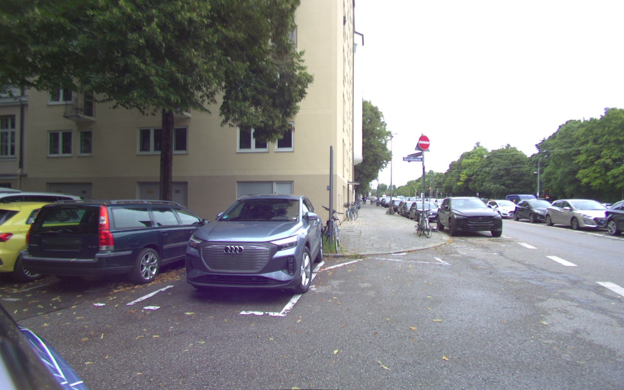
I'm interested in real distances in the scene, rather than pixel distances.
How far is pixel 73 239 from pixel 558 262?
9569mm

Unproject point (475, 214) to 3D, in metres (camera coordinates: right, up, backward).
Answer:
(6.65, -0.81, -12.77)

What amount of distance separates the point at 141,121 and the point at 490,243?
16.8m

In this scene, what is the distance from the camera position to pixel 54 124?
58.3 feet

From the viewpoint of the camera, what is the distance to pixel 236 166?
15.9 m

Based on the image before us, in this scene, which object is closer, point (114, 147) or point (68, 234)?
point (68, 234)

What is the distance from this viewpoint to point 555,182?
2669 inches

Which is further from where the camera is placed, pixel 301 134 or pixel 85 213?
pixel 301 134

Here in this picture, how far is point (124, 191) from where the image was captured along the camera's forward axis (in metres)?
17.0

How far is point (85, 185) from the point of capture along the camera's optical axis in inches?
691

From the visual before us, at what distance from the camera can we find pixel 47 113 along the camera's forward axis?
1781 cm

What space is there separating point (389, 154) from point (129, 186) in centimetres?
4073

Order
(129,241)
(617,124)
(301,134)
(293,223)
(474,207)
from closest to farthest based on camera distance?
1. (293,223)
2. (129,241)
3. (474,207)
4. (301,134)
5. (617,124)

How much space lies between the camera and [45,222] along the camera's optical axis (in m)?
5.20

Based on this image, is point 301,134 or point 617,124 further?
point 617,124

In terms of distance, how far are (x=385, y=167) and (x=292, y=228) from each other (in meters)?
54.1

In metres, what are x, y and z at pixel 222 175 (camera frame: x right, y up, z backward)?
(-4.21, 0.88, -16.05)

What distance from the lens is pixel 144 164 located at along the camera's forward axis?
16793mm

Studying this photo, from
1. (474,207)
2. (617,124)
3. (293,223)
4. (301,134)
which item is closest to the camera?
(293,223)

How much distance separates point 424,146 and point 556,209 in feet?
33.1

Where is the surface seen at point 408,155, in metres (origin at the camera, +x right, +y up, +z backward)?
(4.35, 1.60, -13.97)

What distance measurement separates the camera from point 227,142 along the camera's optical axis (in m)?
16.1

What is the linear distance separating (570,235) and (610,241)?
6.53 ft
